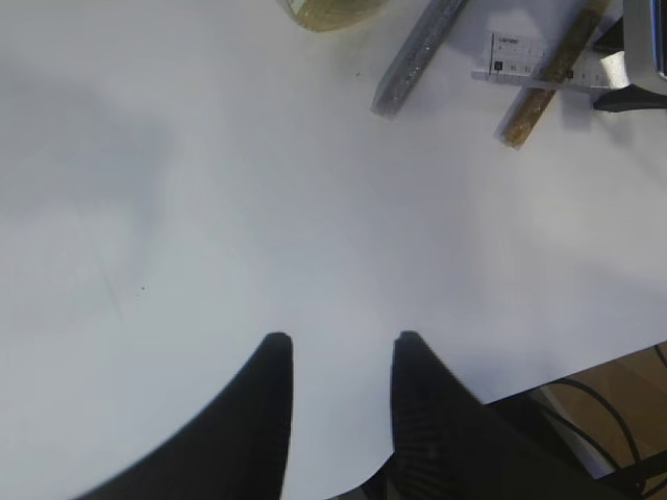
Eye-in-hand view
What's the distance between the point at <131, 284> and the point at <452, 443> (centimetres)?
24.7 cm.
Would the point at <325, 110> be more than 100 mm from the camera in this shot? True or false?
True.
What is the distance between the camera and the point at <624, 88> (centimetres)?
32.9 cm.
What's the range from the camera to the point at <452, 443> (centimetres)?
7.4 cm.
